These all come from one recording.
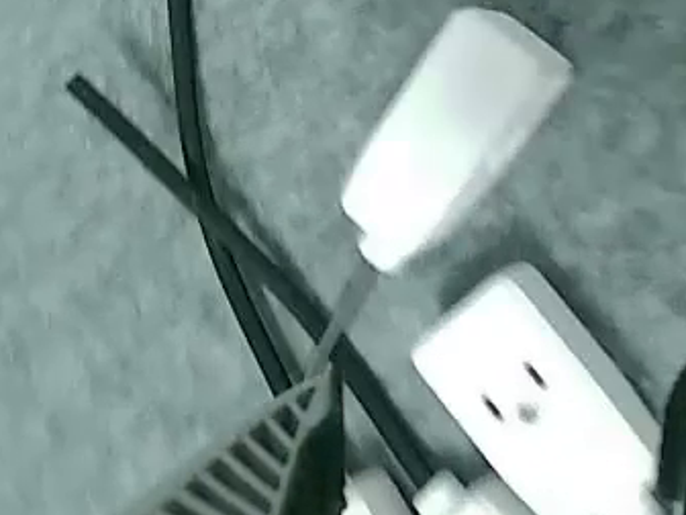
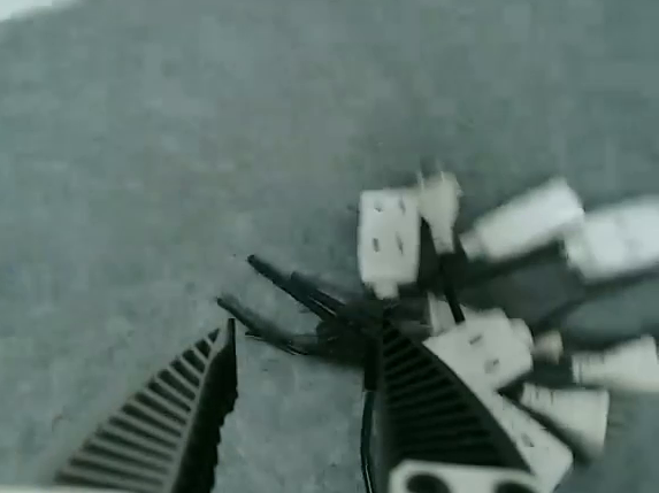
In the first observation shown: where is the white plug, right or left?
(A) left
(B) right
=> B
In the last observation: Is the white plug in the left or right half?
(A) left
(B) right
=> B
